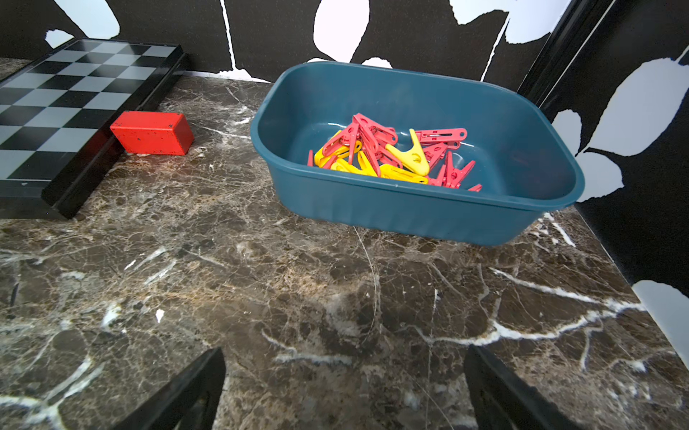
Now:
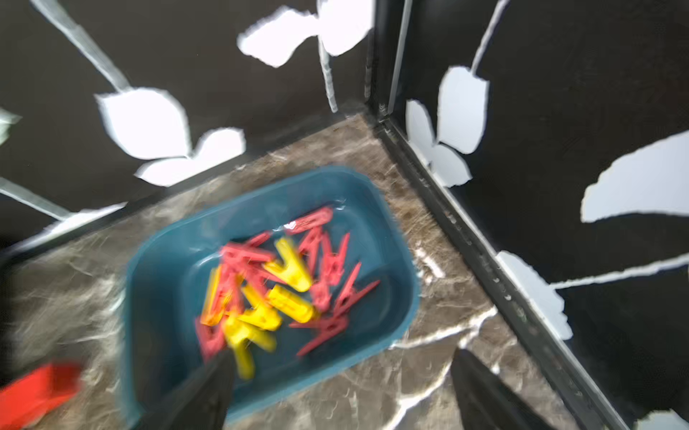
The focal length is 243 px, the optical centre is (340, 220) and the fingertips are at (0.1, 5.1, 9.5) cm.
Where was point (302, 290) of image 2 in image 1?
[418, 172]
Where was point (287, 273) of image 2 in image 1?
[409, 154]
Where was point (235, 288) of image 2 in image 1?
[352, 149]
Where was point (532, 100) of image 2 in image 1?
out of view
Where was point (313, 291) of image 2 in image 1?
[428, 180]
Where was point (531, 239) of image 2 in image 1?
out of view
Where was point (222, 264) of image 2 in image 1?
[350, 125]
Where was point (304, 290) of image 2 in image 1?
[421, 173]
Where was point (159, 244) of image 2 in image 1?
[311, 71]
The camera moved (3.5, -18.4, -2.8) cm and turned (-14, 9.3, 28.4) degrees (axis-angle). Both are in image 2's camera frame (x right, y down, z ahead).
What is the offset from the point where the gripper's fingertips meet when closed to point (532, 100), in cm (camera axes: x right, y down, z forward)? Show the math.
Match in image 1: out of view, so can't triangulate
Depth: about 20.1 cm
Right of the camera: about 16.0 cm
Down from the camera: about -9.4 cm
Offset = (right, down, depth) - fingertips = (16.0, -9.4, 20.1) - (0.1, 5.1, 9.5) = (15.9, -14.5, 10.6) cm
Between the fingers? no
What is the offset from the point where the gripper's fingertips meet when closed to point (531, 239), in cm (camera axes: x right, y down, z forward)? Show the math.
Match in image 1: out of view, so can't triangulate
Depth: about 25.4 cm
Right of the camera: about 20.1 cm
Down from the camera: about 1.9 cm
Offset = (right, down, depth) - fingertips = (20.1, 1.9, 25.4) - (0.1, 5.1, 9.5) = (20.0, -3.2, 15.9) cm
Between the fingers? no
